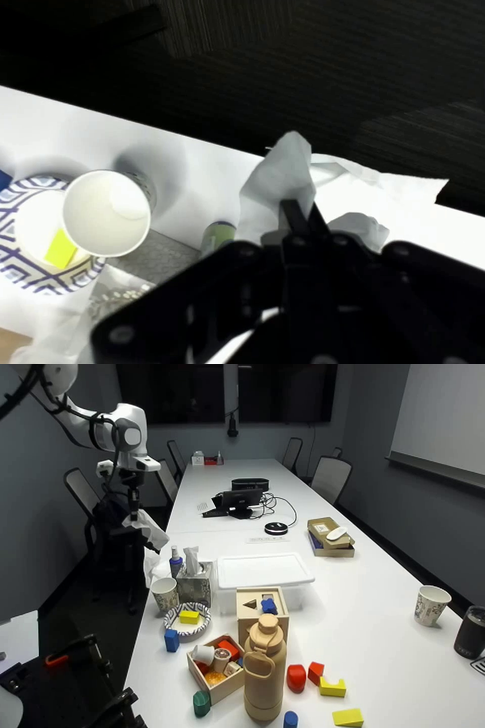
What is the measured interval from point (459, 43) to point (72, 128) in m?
1.256

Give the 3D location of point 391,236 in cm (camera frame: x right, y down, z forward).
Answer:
(19.8, 7.3, 50.2)

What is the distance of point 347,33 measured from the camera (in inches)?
47.90

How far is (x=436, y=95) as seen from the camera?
1.259 m

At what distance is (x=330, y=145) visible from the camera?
1288 millimetres

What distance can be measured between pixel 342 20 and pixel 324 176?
0.925m

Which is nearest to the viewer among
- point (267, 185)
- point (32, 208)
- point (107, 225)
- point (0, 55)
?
point (267, 185)

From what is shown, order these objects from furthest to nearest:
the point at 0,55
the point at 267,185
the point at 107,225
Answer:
the point at 0,55
the point at 107,225
the point at 267,185

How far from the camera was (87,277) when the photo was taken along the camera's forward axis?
0.465 m

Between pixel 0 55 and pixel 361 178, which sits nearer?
pixel 361 178

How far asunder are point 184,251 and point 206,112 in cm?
84.7

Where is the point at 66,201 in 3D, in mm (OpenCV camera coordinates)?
(-173, 19, 359)

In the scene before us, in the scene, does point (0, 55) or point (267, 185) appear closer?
point (267, 185)

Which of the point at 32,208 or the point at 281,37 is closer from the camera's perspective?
the point at 32,208

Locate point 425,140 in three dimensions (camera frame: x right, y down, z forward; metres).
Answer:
(0.623, -0.142, 1.291)

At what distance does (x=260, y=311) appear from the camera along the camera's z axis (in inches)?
4.96

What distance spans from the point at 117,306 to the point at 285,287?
0.315 m

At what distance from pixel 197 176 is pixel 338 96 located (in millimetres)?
906

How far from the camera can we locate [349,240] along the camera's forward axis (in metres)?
0.129

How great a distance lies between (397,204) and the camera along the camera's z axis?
1.622 feet

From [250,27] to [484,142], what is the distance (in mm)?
887

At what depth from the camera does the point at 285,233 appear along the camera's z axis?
14.5 centimetres

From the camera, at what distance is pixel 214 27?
119.6cm
